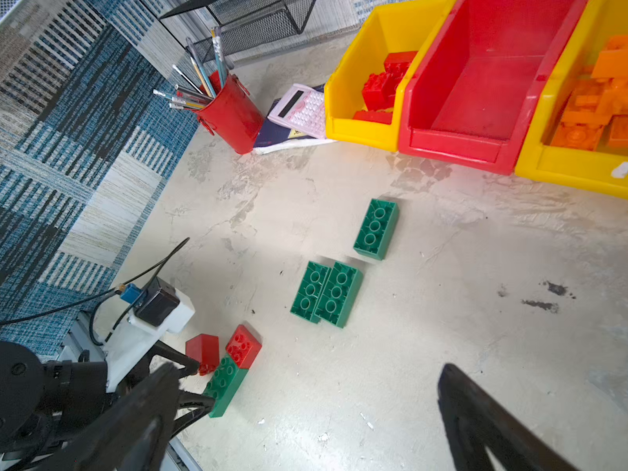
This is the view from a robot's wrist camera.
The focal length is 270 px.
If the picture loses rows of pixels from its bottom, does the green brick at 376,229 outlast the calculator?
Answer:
no
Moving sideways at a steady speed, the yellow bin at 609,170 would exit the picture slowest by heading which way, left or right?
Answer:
left
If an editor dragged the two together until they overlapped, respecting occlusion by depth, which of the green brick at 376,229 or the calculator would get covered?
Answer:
the calculator
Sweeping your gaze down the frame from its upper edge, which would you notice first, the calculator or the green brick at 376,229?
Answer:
the calculator
